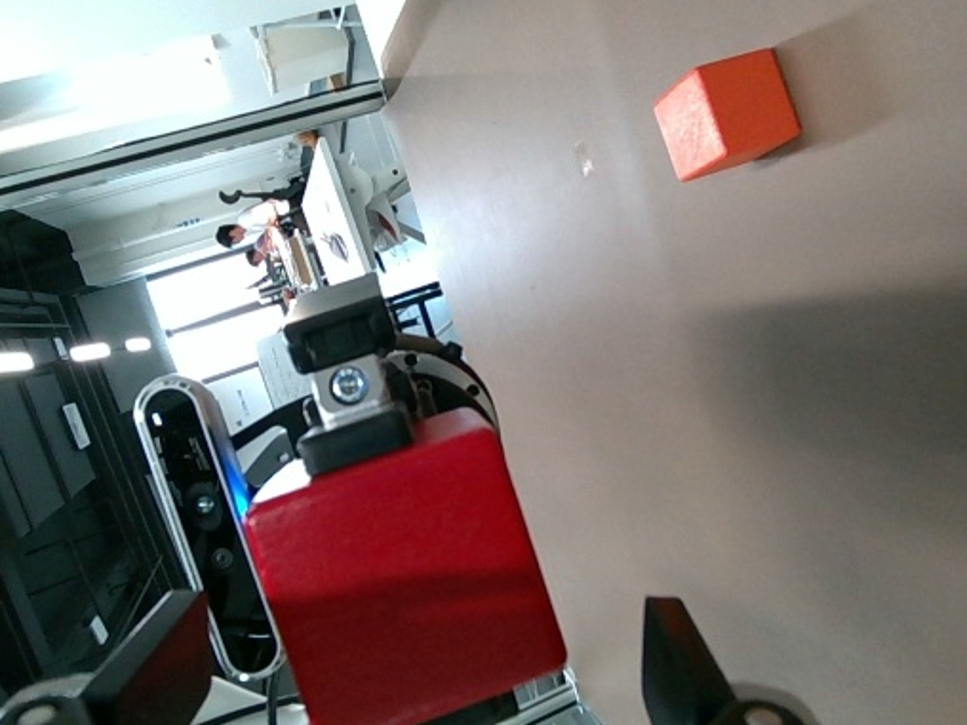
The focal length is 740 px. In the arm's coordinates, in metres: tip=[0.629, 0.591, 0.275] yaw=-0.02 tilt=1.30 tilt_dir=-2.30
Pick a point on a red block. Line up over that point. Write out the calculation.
Red block: pixel (730, 113)
Going straight down, the gripper lands at: (510, 580)
Offset right in the image ≈ -0.186 m, ignoring height (the point only appears right of the landing spot because of the viewpoint)
Offset up in the image ≈ -0.060 m, ignoring height (the point only appears above the landing spot because of the viewpoint)
Image right, in the arm's axes = (cos(yaw), sin(yaw)) = (cos(-0.02), sin(-0.02)) = (1.000, -0.020)
Image up, in the arm's axes = (-sin(yaw), cos(yaw)) = (0.020, 1.000)
Move = offset right · image right + offset up · image up = -0.186 · (1.000, -0.020) + (-0.060) · (0.020, 1.000) = (-0.187, -0.056) m
New position = tip + move = (0.629, 0.591) + (-0.187, -0.056) = (0.442, 0.535) m
Length of the move = √((-0.187)² + (-0.056)²) = 0.195 m
Lined up already (within 0.02 m)? 0.195 ≥ 0.02, so no
